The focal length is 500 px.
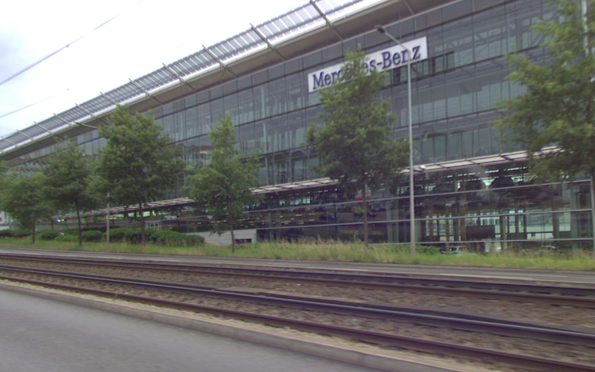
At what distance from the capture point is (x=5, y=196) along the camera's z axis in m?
61.0

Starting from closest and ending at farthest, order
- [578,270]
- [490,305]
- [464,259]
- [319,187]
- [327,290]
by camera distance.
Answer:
[490,305] < [327,290] < [578,270] < [464,259] < [319,187]

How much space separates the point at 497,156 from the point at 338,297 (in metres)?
26.1

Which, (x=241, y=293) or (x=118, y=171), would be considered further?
(x=118, y=171)

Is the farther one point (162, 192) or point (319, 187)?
point (319, 187)

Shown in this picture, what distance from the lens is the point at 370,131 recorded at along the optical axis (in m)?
25.7

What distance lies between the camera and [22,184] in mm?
58569

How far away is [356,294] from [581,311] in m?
4.38

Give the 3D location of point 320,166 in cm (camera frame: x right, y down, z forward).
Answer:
(145, -111, 2966)

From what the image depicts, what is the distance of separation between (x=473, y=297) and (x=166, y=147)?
3979cm

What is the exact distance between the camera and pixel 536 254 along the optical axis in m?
21.4

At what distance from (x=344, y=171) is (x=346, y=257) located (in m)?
4.84

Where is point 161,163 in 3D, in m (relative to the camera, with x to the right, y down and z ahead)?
(-10.90, -1.72, 41.70)

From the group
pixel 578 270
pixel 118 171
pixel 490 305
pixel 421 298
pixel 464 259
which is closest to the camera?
pixel 490 305

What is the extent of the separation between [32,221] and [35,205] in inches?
140

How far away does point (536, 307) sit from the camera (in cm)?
799

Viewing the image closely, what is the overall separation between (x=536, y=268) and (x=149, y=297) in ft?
51.5

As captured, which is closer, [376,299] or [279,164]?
[376,299]

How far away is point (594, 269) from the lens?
18.6m

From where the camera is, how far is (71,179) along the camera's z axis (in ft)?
165

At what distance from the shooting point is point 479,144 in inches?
1430

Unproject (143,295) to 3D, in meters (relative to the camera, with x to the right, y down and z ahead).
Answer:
(-3.81, 2.68, 12.68)

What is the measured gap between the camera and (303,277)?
14.5 m
